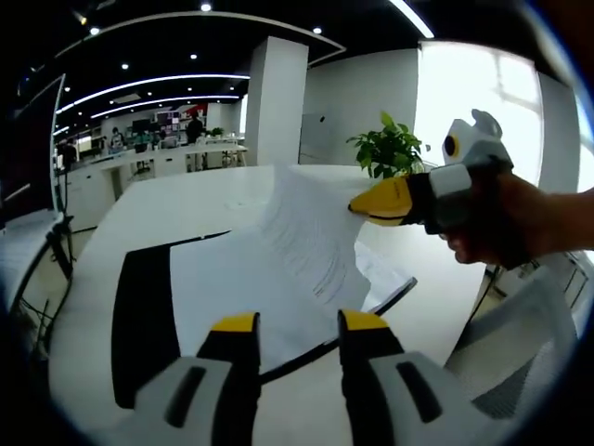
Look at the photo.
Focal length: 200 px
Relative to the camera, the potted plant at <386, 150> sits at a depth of 0.796 meters.
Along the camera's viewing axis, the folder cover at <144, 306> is 0.199 meters out.
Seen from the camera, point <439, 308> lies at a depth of 0.243 meters.
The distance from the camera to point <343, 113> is 2.850 meters.
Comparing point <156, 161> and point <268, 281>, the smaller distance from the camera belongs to point <268, 281>.
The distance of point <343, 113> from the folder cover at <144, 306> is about 3.428 meters.
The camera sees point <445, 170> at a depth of 0.108 meters.
